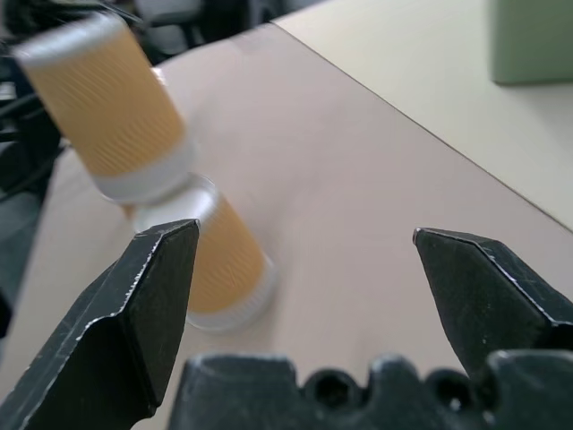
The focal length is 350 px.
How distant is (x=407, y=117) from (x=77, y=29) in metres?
0.315

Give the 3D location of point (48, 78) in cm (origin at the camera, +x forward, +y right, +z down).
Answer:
(16.8, -11.2, -6.6)

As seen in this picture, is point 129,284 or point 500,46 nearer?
point 129,284

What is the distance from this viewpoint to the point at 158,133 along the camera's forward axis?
0.197m

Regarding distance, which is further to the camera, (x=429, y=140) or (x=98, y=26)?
(x=429, y=140)

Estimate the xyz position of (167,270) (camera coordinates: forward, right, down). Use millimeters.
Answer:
(75, -24, 12)

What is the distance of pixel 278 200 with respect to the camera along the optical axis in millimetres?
327

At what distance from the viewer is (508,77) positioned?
33.7 cm

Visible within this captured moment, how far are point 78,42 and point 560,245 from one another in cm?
30.2

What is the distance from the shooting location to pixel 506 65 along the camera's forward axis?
332mm

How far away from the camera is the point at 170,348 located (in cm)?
7.4

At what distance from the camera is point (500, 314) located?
6.8 cm

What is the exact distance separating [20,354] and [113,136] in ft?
0.651

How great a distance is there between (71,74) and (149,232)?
135 mm

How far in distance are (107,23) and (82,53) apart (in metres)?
0.022

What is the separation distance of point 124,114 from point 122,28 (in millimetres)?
45

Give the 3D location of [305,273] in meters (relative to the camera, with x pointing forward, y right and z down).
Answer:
(0.259, 0.018, 0.043)

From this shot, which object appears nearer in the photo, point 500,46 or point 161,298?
point 161,298

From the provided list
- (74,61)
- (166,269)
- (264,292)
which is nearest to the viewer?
(166,269)

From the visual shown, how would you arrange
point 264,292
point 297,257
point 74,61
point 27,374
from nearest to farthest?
1. point 27,374
2. point 74,61
3. point 264,292
4. point 297,257

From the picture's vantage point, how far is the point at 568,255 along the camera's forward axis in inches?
8.69

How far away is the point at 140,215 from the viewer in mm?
207

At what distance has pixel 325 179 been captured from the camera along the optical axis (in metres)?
0.334
